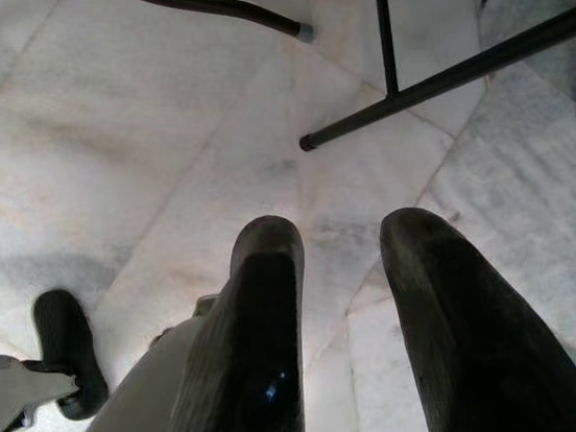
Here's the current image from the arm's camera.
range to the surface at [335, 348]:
25.7 inches.
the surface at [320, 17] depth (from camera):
25.6 inches.
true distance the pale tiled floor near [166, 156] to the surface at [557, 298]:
25.8 inches.
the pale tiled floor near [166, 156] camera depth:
25.5 inches.
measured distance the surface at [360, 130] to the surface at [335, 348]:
13.4 inches.
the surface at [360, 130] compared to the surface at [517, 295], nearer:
The surface at [517, 295].
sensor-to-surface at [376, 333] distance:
25.7 inches.
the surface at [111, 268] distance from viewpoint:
25.3 inches.
